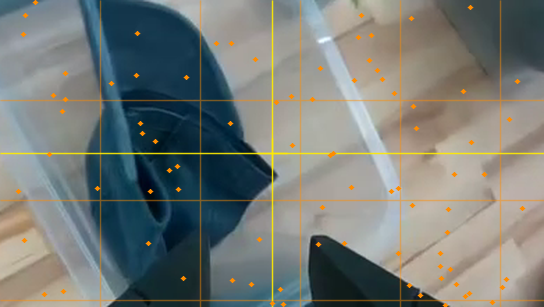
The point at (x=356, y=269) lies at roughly 0.09 m from the camera.
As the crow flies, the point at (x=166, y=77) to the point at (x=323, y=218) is 0.19 m.
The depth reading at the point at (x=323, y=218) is 0.43 m.
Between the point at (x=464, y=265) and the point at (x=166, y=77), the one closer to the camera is the point at (x=166, y=77).
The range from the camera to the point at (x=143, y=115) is 0.34 m.
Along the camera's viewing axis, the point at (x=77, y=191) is 0.35 m out.
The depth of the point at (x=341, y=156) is 0.44 m.
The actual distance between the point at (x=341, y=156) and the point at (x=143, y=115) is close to 0.20 m.
